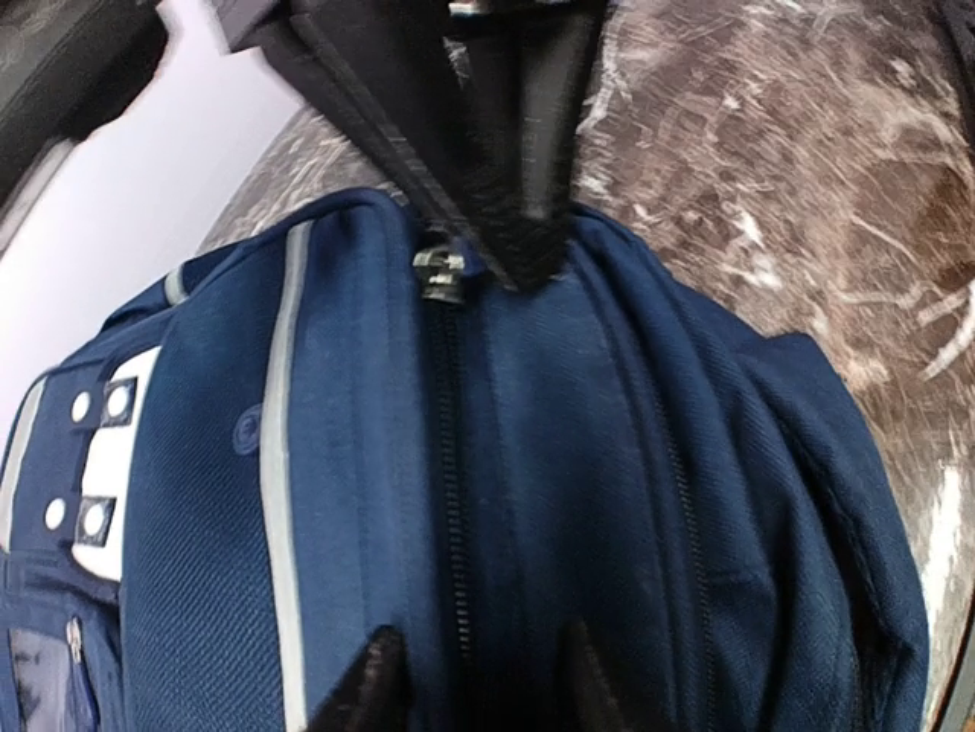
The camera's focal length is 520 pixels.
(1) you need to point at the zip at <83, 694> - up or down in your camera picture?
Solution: down
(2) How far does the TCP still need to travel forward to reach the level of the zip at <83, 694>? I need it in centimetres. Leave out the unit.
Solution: 1.4
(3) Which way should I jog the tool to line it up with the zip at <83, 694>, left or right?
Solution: left
